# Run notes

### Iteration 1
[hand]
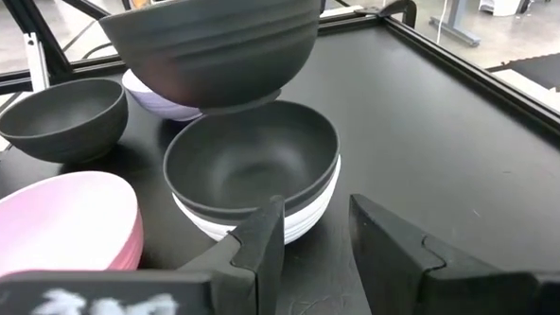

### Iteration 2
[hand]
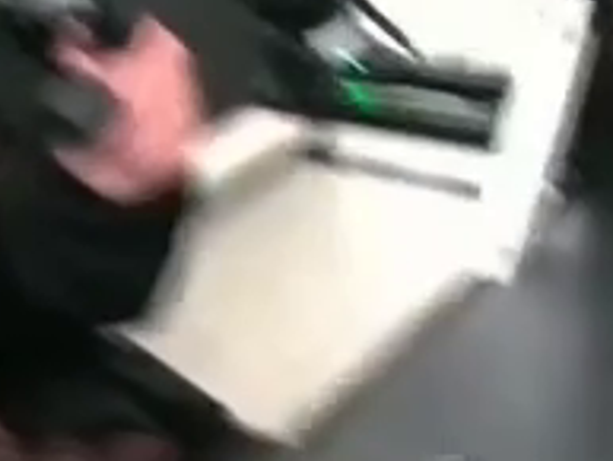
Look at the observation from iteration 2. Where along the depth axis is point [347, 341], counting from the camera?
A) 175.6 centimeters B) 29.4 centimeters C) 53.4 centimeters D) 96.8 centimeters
C
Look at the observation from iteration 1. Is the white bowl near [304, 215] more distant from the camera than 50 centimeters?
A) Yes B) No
B
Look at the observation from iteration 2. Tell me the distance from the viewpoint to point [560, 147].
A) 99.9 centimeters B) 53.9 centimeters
B
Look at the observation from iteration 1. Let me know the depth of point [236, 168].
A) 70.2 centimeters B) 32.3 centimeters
B
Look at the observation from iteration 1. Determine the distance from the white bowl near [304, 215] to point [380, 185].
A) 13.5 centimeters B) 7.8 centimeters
A
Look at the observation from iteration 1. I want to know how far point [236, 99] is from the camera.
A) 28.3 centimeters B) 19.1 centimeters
B
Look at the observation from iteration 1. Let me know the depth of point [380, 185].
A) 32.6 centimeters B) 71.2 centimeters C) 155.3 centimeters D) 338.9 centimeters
A
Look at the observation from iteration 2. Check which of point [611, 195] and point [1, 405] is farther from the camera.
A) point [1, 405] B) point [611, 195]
A
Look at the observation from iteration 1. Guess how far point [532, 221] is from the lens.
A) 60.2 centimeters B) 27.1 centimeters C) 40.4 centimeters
B
